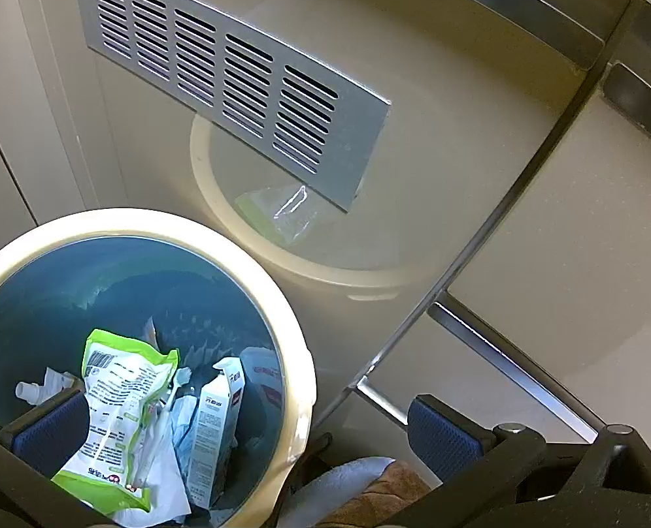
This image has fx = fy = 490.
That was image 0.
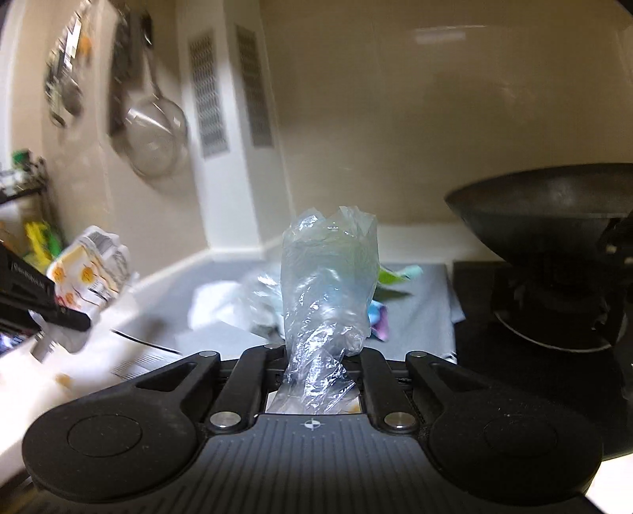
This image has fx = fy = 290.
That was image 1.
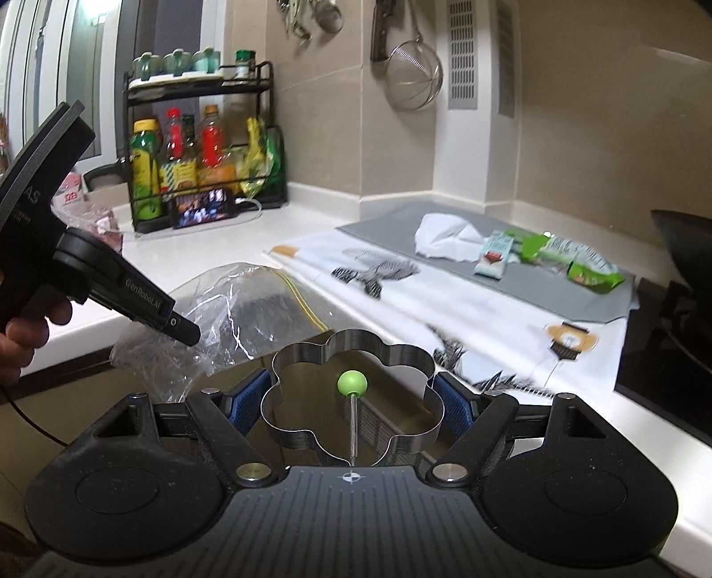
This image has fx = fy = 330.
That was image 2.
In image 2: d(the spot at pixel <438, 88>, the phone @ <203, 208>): 59.7 cm
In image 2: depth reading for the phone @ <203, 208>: 70.9 cm
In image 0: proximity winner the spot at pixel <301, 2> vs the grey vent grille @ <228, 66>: the spot at pixel <301, 2>
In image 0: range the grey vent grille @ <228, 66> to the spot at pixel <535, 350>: 22.4 cm
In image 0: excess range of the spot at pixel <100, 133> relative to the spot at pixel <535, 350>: 14.6 cm
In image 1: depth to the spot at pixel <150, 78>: 44.9 cm
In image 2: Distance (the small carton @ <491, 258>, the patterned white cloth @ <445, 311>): 16.1 cm
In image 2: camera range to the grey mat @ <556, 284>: 41.0 cm
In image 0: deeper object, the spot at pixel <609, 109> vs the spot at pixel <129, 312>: the spot at pixel <129, 312>
